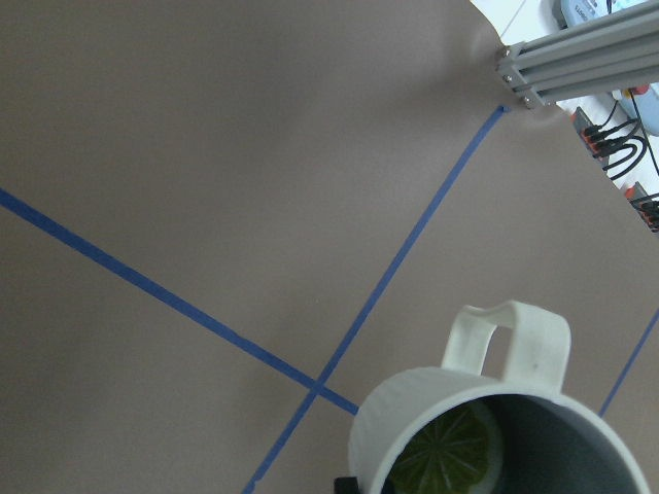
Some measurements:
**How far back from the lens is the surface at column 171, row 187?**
Around 385mm

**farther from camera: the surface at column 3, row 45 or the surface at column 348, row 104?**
The surface at column 348, row 104

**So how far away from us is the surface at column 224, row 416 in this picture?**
Around 424mm

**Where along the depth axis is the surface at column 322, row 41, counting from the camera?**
Around 422mm

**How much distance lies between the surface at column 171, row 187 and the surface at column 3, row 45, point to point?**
Around 146mm

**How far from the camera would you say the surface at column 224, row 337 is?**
Around 416mm

